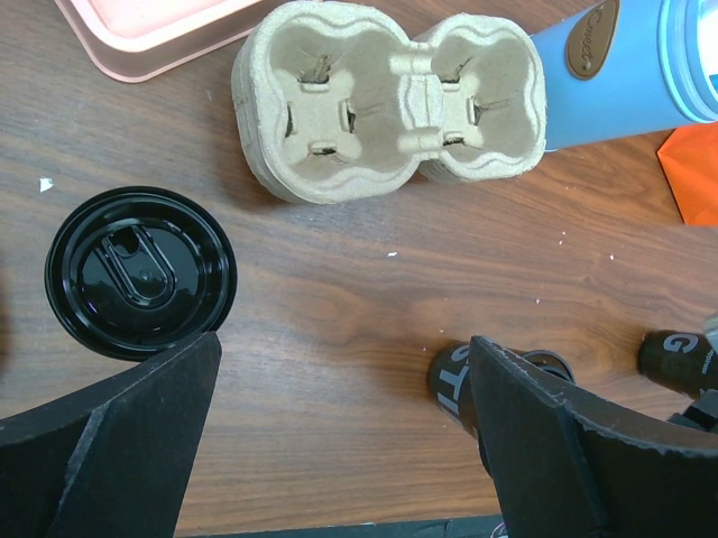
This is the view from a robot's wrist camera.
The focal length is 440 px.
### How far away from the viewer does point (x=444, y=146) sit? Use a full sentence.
Relative to the camera, point (x=444, y=146) sits at a depth of 32.7 cm.

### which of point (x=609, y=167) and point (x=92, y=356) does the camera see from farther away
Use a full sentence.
Of point (x=609, y=167) and point (x=92, y=356), the one farther from the camera is point (x=609, y=167).

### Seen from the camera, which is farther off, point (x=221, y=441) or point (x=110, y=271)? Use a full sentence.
Depth comparison of point (x=221, y=441) and point (x=110, y=271): the farther is point (x=221, y=441).

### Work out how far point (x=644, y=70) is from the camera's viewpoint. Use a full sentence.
By my estimate, point (x=644, y=70) is 28.1 cm from the camera.

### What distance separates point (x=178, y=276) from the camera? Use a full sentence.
From the lens, point (x=178, y=276) is about 24.0 cm away.

